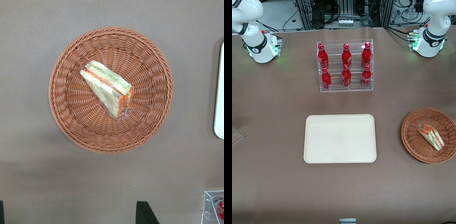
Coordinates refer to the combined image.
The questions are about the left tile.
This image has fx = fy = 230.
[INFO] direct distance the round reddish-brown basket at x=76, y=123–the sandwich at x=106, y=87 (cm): 14.4
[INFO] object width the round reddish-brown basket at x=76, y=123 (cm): 28.8
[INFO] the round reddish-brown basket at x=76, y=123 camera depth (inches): 22.7
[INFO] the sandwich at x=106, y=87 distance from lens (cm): 47.2
